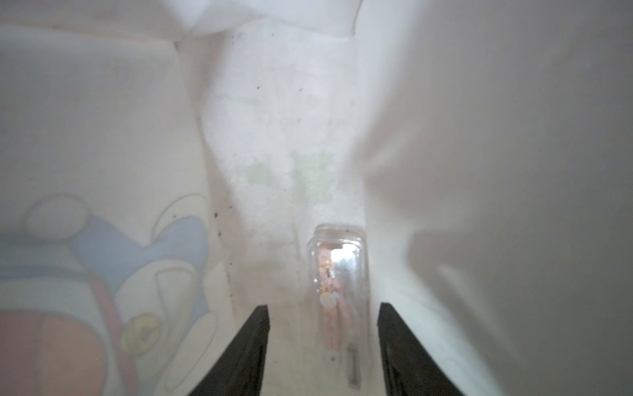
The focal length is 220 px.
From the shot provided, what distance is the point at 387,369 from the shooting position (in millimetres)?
90

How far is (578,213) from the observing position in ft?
0.245

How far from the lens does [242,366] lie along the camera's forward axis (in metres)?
0.069

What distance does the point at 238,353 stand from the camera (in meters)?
0.070

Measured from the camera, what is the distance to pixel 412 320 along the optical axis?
0.163 meters

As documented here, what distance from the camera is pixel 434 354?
0.149 metres
